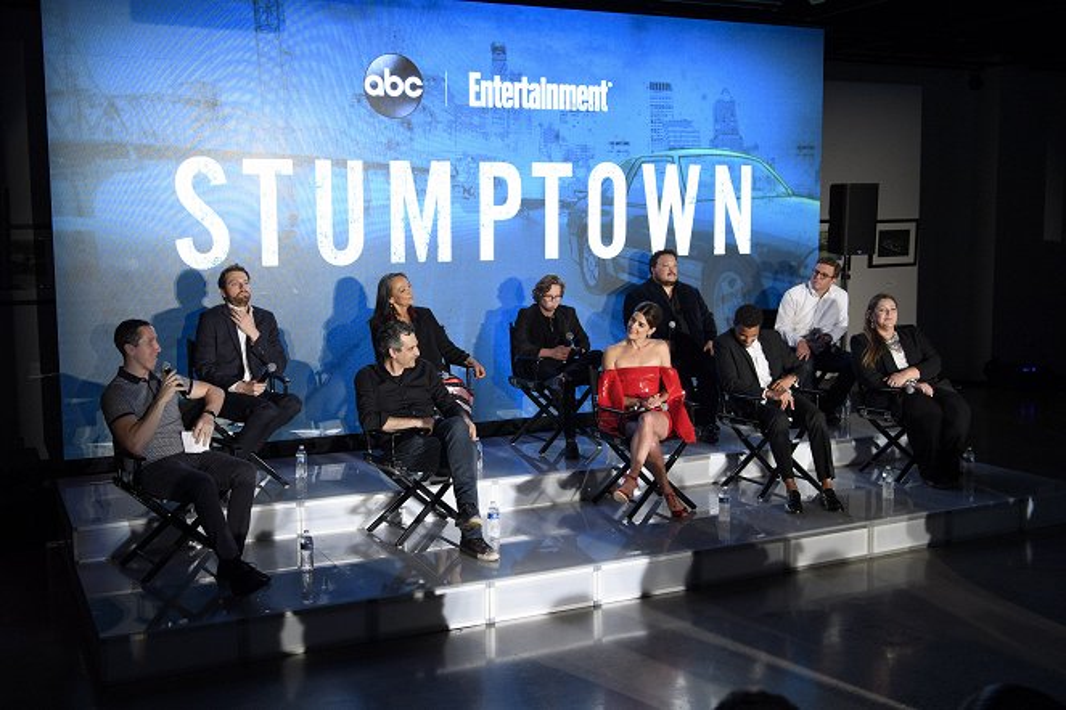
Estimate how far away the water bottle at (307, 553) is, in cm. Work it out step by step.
Edge pixels: (306, 530), (306, 572)
Real size: about 18.7 cm
Apparent size = 572 - 530 = 42 px
Focal length: about 1210 px
Depth = focal length * real size / apparent size = 1210 * 18.7 / 42 = 538.7 cm
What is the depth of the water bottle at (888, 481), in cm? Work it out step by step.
Edge pixels: (887, 465), (887, 501)
Real size: about 20.3 cm
Apparent size = 501 - 465 = 36 px
Depth = focal length * real size / apparent size = 1210 * 20.3 / 36 = 682.3 cm
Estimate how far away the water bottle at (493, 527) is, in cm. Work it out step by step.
Edge pixels: (493, 500), (493, 547)
Real size: about 23.0 cm
Apparent size = 547 - 500 = 47 px
Depth = focal length * real size / apparent size = 1210 * 23.0 / 47 = 592.1 cm
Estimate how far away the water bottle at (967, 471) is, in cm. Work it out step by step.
Edge pixels: (971, 446), (971, 498)
Real size: about 33.4 cm
Apparent size = 498 - 446 = 52 px
Depth = focal length * real size / apparent size = 1210 * 33.4 / 52 = 777.2 cm
